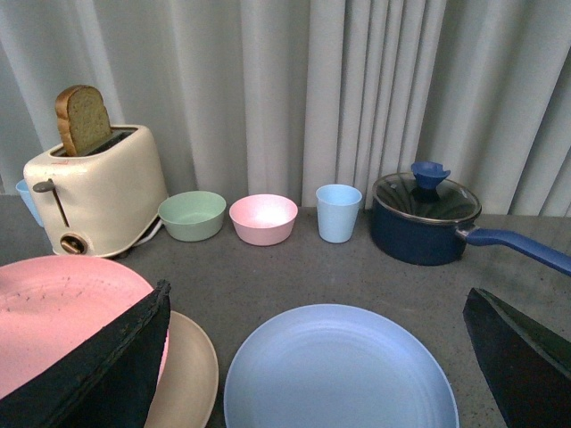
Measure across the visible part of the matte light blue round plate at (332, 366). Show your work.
Actual size ≈ 21.4 cm
Edges: (230, 366), (439, 366)
Size in pixels = 439 - 230 = 209 px
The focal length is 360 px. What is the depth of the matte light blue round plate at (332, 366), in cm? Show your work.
Depth = focal length · actual size / size in pixels = 360 · 21.4 / 209 = 36.9 cm
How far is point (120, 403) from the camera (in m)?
0.075
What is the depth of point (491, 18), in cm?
51.6
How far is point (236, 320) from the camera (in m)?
0.447
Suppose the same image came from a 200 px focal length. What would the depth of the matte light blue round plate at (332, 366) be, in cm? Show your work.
Depth = focal length · actual size / size in pixels = 200 · 21.4 / 209 = 20.5 cm
